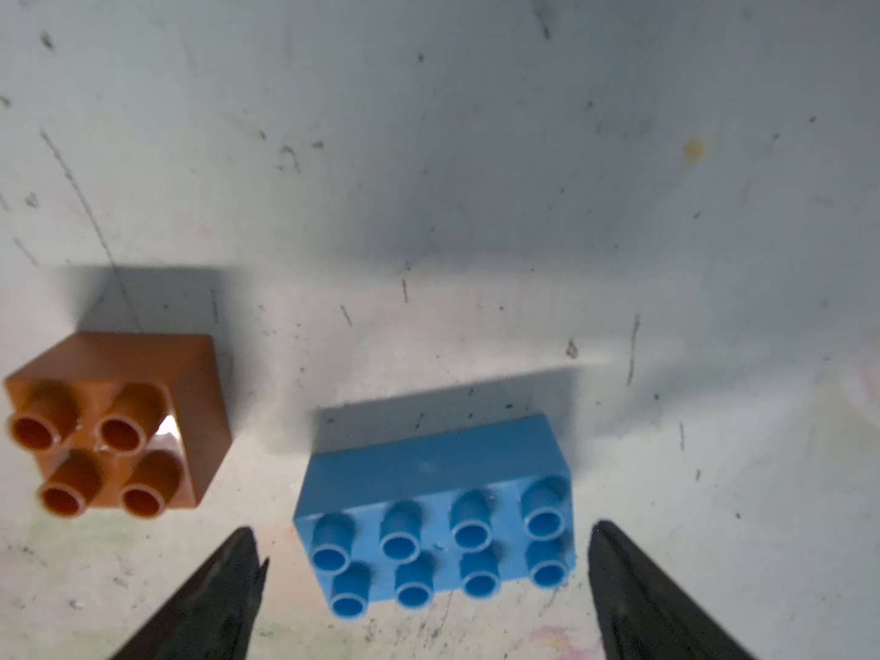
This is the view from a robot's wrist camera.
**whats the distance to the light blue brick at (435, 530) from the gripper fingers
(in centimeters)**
roughly 0.5 cm

